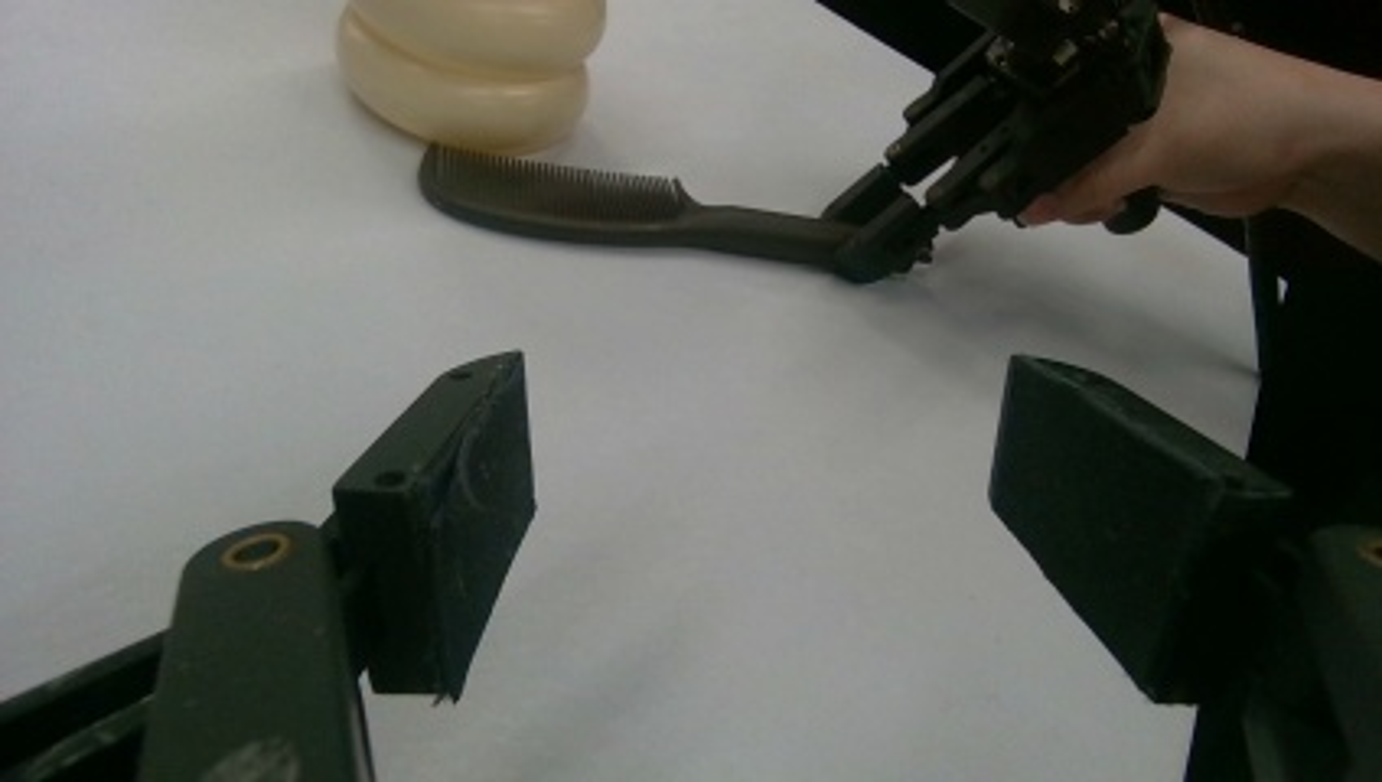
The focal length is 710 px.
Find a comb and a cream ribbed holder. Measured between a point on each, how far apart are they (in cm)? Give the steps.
Comb: pixel (519, 197), depth ≈ 27.0 cm
Cream ribbed holder: pixel (464, 70), depth ≈ 26.2 cm
Offset across the image ≈ 4.9 cm
Depth offset = 27.0 - 26.2 = 0.8 cm
Straight-line distance = √(offset across the image² + depth offset²) = √(4.9² + 0.8²) = 5.0 cm
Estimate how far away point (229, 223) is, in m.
0.223
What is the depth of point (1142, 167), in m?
0.270
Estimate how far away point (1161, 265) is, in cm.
44.3
